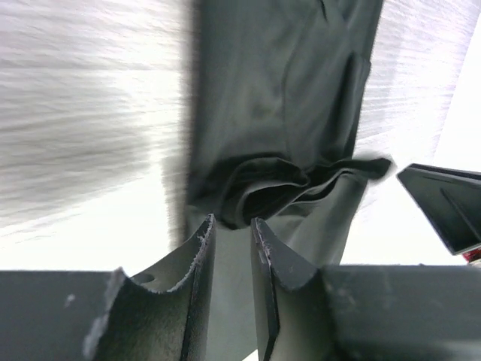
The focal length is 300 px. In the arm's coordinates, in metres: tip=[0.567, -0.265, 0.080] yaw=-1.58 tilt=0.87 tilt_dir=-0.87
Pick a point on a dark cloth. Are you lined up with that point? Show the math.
Dark cloth: pixel (286, 65)
Where the gripper would land, going straight down: (175, 187)
Error right in the image ≈ 0.099 m
Error up in the image ≈ 0.074 m
Image right, in the arm's axes = (cos(yaw), sin(yaw)) = (cos(-1.58), sin(-1.58)) = (-0.009, -1.000)
Image up, in the arm's axes = (-sin(yaw), cos(yaw)) = (1.000, -0.009)
Move = error right * image right + error up * image up = 0.099 * (-0.009, -1.000) + 0.074 * (1.000, -0.009) = (0.073, -0.100) m
New position = tip + move = (0.567, -0.265) + (0.073, -0.100) = (0.640, -0.365) m
Distance to move = sqrt(0.073^2 + (-0.100)^2) = 0.124 m
Lined up (within 0.02 m)? 0.124 >= 0.02, so no
